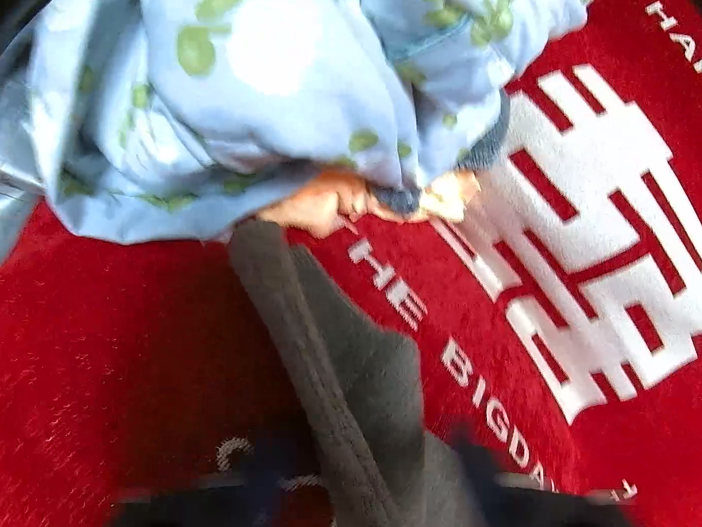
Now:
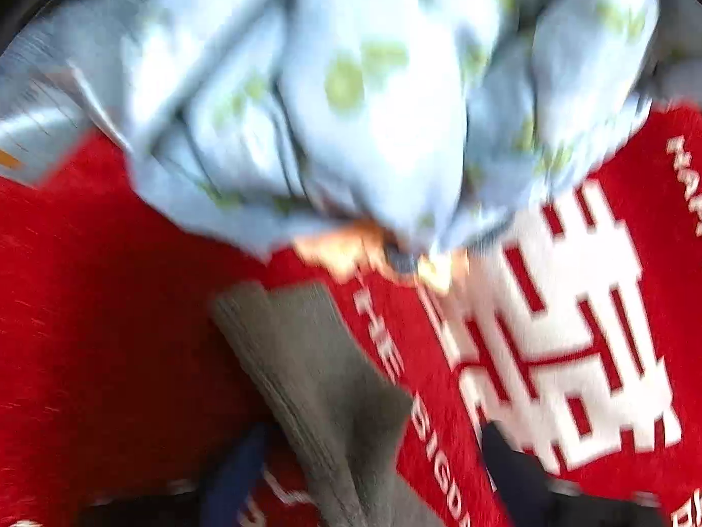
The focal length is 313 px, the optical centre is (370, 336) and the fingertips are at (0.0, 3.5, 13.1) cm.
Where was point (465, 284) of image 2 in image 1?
[481, 205]
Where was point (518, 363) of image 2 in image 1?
[565, 280]
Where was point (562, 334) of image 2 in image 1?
[603, 238]
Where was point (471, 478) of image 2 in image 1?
[538, 418]
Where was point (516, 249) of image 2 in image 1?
[524, 155]
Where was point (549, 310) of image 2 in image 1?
[582, 214]
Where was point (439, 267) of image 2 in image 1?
[444, 194]
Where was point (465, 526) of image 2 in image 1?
[537, 474]
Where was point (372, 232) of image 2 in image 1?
[343, 178]
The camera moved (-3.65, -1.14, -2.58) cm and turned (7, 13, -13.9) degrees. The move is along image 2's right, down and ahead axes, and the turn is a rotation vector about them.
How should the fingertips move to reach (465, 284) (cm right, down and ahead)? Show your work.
In image 1: (481, 205)
Lens distortion: too large to triangulate
Depth: about 31.6 cm
Right of the camera: about 9.9 cm
Down from the camera: about -5.5 cm
Offset = (right, down, depth) - fingertips = (9.9, -5.5, 31.6) - (0.0, 3.5, 13.1) = (9.9, -9.0, 18.5) cm
Would closing now pinch that exact spot? no
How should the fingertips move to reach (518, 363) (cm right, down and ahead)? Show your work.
In image 1: (565, 280)
Lens distortion: too large to triangulate
Depth: about 31.8 cm
Right of the camera: about 16.4 cm
Down from the camera: about 3.0 cm
Offset = (right, down, depth) - fingertips = (16.4, 3.0, 31.8) - (0.0, 3.5, 13.1) = (16.4, -0.5, 18.7) cm
Would closing now pinch that exact spot? no
